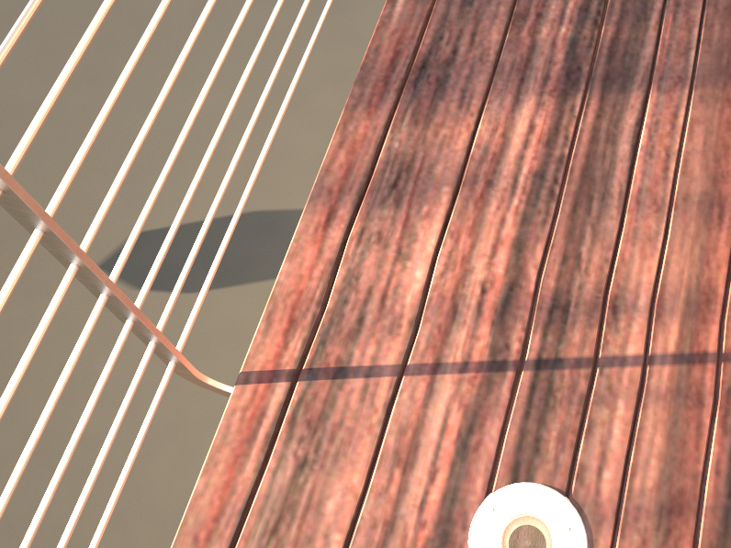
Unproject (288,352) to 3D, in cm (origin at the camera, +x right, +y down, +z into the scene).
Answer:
(-12, 13, 135)

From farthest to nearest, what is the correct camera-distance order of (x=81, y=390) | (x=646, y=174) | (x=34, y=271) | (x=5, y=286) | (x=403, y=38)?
(x=34, y=271) → (x=81, y=390) → (x=403, y=38) → (x=646, y=174) → (x=5, y=286)

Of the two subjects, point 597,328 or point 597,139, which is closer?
point 597,328

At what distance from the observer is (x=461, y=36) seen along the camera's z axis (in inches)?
63.1

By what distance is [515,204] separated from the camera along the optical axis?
142 cm

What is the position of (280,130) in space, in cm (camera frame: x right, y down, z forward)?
(-120, -206, 1186)

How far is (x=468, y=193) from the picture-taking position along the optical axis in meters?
1.44

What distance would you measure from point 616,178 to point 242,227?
1015cm

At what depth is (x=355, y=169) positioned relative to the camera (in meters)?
1.49

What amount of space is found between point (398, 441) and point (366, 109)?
641 mm

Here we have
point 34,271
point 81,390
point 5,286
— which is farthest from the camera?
point 34,271

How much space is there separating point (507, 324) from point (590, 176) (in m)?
0.33

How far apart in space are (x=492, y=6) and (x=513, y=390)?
31.8 inches

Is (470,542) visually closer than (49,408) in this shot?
No

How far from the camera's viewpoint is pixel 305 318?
1.38m

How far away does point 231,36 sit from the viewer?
1.21 meters

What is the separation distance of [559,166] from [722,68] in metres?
0.39

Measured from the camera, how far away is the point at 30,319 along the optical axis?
11253 millimetres

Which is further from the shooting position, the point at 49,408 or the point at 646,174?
the point at 646,174

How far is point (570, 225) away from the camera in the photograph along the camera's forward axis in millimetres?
1390

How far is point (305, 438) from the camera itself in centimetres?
129

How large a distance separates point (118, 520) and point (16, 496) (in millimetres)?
1321

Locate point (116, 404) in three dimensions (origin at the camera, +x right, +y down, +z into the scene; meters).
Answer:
(-3.09, 1.63, 10.63)
